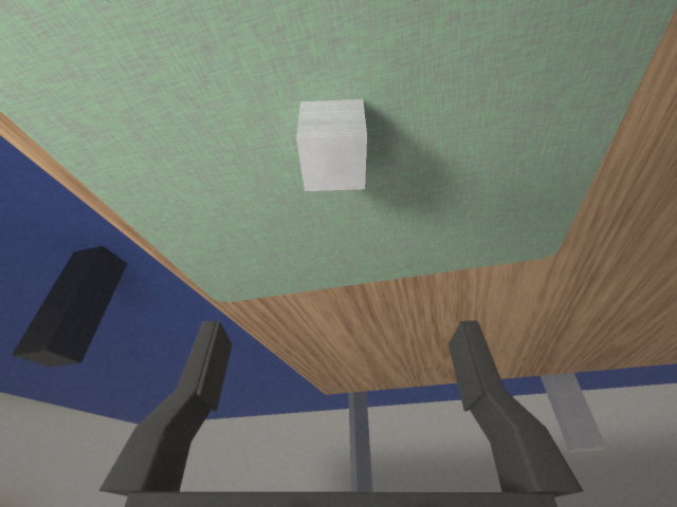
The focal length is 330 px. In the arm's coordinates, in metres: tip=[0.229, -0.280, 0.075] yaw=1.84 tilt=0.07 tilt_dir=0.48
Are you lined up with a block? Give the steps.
Block: pixel (332, 145)
Spot straight below the gripper: (337, 163)
Gap right in the image: about -0.002 m
Gap up in the image: about 0.014 m
Image right, in the arm's axes = (cos(yaw), sin(yaw)) = (cos(1.84), sin(1.84)) = (-0.266, 0.964)
Image up, in the arm's axes = (-sin(yaw), cos(yaw)) = (-0.964, -0.266)
Move = gap right * image right + gap up * image up = -0.002 * (-0.266, 0.964) + 0.014 * (-0.964, -0.266) = (-0.013, -0.006) m
Target = tip + move = (0.229, -0.280) + (-0.013, -0.006) = (0.216, -0.286) m
Length of the move = sqrt((-0.013)^2 + (-0.006)^2) = 0.014 m
Lined up (within 0.02 m)? 0.014 < 0.02, so yes
